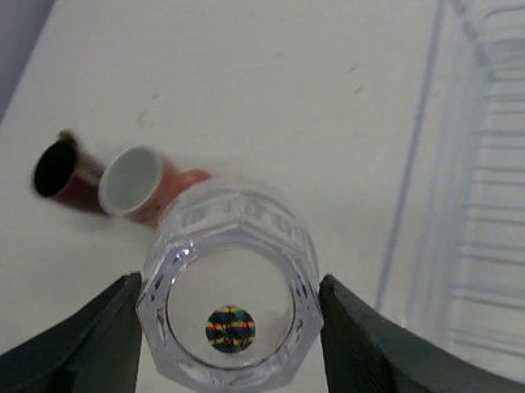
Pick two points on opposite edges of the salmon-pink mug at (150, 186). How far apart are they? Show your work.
Real size ≈ 6.1 cm
Edges: (136, 221), (164, 156)
Apparent size = √((164 − 136)² + (221 − 156)²) = 71 px
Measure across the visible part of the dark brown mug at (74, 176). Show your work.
Real size ≈ 6.0 cm
Edges: (65, 205), (84, 148)
Apparent size = √((84 − 65)² + (205 − 148)²) = 60 px
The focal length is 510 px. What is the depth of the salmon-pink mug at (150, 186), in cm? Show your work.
Distance = focal length × real size / apparent size = 510 × 6.1 / 71 = 43.8 cm
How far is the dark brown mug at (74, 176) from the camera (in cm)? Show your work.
Distance = focal length × real size / apparent size = 510 × 6.0 / 60 = 51.0 cm
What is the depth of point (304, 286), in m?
0.134
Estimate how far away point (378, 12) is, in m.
0.491
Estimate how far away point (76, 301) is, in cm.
55.4
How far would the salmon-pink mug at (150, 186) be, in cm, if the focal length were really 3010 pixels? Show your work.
Distance = focal length × real size / apparent size = 3010 × 6.1 / 71 = 258.6 cm
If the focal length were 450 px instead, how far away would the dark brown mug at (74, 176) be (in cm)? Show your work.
Distance = focal length × real size / apparent size = 450 × 6.0 / 60 = 45.0 cm
